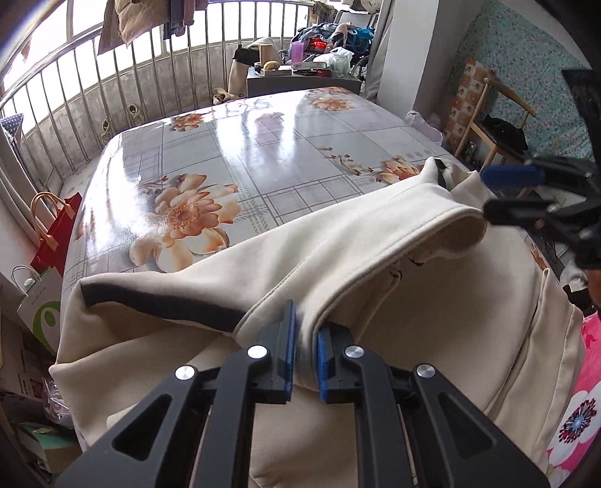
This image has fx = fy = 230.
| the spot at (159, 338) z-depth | 4.6 inches |
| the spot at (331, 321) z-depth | 3.9 inches |
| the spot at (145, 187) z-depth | 8.8 inches |
